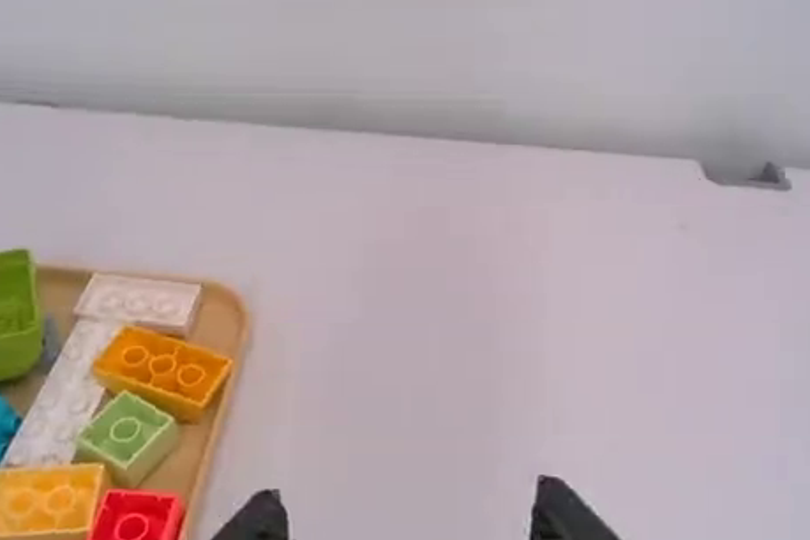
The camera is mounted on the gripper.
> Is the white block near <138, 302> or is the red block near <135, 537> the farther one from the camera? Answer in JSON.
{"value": "white block"}
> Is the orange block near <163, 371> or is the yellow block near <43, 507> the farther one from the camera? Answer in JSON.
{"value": "orange block"}
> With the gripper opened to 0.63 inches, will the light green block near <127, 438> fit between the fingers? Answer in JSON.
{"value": false}
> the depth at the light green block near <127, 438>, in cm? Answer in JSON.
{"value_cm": 31.8}
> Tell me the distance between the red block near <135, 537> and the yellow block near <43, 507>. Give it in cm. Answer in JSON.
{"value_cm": 4.2}
